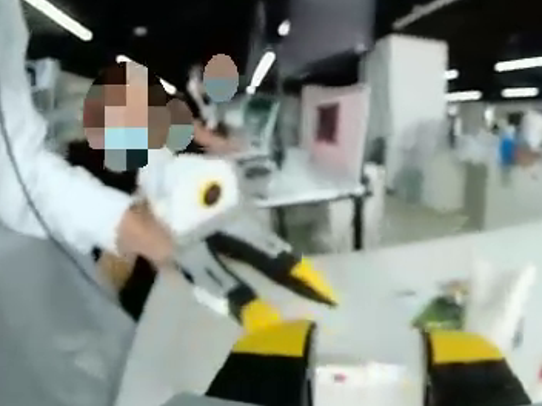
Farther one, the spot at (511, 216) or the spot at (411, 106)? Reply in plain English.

The spot at (411, 106) lies farther out.

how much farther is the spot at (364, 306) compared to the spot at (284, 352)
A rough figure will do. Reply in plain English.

By about 0.41 meters.

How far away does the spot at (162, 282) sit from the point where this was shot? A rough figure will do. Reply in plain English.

It's about 0.61 meters away.

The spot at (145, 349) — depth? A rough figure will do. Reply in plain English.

Depth: 0.40 meters.

